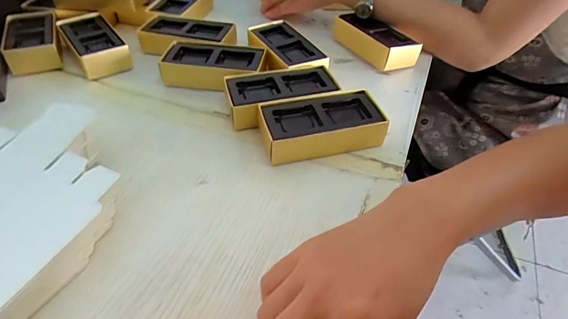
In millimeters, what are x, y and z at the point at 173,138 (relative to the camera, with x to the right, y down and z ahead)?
(-112, -22, 378)

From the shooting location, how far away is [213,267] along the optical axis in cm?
27.5

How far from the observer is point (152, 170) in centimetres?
34.4

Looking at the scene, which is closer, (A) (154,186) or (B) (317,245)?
(B) (317,245)

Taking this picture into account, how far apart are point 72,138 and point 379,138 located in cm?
28.0

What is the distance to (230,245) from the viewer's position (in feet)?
0.948

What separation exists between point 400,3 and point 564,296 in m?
1.007

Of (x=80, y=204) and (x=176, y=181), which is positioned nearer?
(x=80, y=204)

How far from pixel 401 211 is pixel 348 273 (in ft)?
0.177

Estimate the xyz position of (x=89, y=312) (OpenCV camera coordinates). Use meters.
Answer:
(-0.128, 0.101, 0.245)

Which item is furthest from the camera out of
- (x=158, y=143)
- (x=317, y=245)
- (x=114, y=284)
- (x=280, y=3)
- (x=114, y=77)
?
(x=280, y=3)

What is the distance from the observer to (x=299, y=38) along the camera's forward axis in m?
0.467

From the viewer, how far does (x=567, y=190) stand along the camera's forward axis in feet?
0.908

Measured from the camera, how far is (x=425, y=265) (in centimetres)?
20.0

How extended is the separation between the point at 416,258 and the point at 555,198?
0.154 meters

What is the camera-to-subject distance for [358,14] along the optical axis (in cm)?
51.2

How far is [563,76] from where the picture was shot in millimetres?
633

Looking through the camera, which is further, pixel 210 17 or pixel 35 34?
pixel 210 17

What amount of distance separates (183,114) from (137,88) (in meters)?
0.078

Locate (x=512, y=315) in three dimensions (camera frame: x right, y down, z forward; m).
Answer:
(0.606, 0.415, 0.989)

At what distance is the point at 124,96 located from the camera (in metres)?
0.424

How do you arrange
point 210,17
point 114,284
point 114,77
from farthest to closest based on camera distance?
point 210,17 > point 114,77 > point 114,284

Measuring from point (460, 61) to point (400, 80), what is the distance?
4.78 inches
